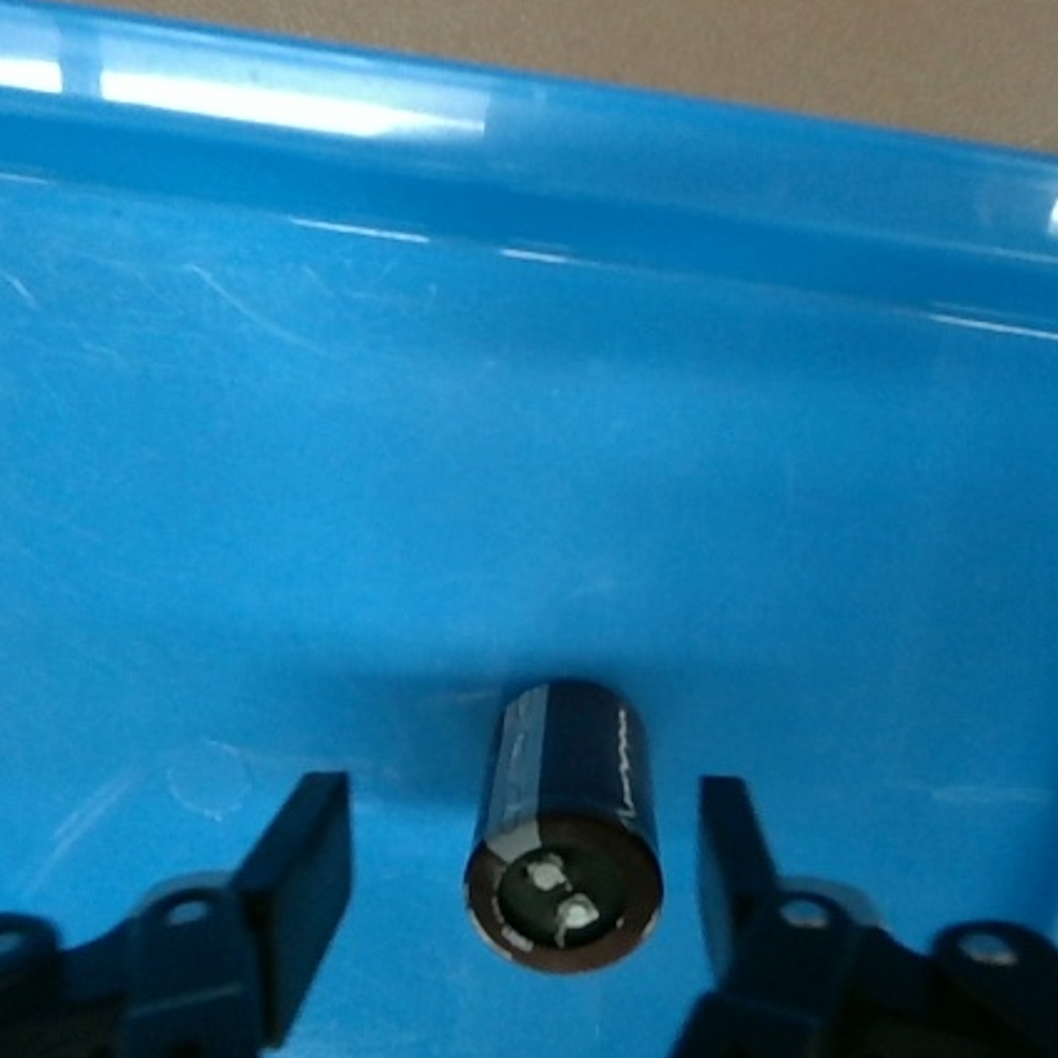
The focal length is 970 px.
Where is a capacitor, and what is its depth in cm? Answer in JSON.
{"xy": [567, 827], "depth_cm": 14.0}
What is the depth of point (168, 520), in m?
0.17
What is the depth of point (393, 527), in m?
0.17
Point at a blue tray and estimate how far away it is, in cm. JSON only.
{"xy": [527, 158], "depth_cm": 12.9}
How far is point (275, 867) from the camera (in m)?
0.13
